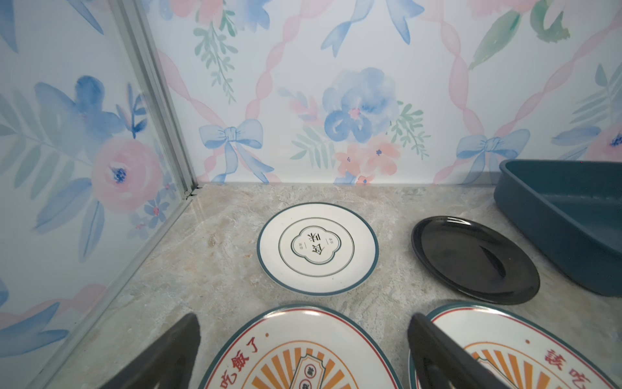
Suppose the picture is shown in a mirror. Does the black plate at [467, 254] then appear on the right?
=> No
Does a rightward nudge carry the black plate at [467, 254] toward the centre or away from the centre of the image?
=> Away from the centre
